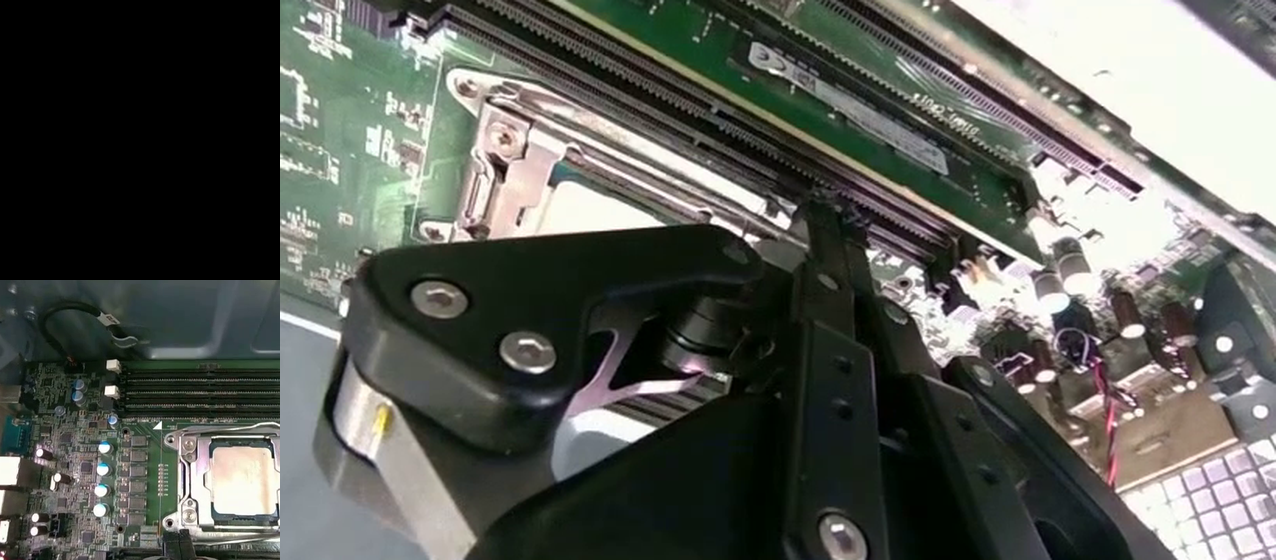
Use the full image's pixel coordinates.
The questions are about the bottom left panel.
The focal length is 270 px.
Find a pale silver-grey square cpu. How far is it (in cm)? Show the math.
Position in the image: (242, 478)
Edges: (245, 446), (245, 515)
Span in the image = 515 − 446 = 69 px
True span ≈ 4.4 cm
Depth = focal length × true span / span in the image = 270 × 4.4 / 69 = 17.2 cm
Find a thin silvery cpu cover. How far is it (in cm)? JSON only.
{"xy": [192, 476], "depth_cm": 17.6}
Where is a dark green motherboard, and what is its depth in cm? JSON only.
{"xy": [142, 476], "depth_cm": 17.8}
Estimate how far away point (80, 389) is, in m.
0.194
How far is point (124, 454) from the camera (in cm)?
18.6
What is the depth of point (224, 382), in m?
0.194
